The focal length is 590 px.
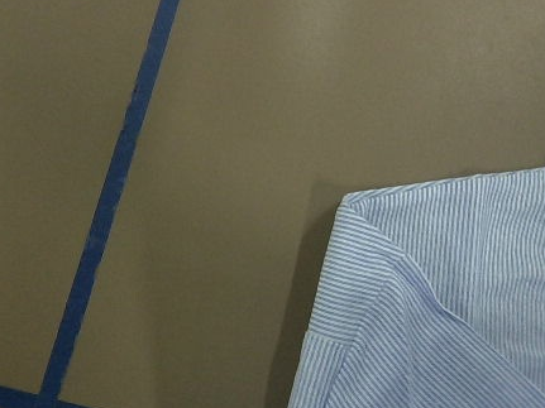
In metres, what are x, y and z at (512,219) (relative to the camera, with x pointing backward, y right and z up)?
(-0.327, 0.131, -0.008)

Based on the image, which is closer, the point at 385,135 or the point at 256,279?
the point at 256,279

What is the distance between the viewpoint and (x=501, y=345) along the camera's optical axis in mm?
311

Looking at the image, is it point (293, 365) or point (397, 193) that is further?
point (397, 193)

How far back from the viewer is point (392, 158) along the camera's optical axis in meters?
0.32

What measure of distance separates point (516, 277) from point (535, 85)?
0.11 meters

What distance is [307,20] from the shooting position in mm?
327

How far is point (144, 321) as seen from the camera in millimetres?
290

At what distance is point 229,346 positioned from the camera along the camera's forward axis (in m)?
0.29

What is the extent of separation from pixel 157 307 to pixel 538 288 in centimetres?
20.1

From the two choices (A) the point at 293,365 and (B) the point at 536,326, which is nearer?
(A) the point at 293,365

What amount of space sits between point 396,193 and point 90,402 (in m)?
0.19

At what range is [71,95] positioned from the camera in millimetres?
303

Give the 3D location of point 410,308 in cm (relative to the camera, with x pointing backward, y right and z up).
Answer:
(-30.0, 6.9, -5.3)

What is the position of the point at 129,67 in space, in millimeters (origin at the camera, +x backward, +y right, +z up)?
(-309, -76, 73)

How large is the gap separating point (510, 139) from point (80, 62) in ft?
0.79

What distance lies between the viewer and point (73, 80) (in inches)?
11.98

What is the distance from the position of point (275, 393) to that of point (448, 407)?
89 millimetres

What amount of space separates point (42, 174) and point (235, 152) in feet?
0.33

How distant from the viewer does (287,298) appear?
301mm

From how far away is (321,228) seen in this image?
309mm
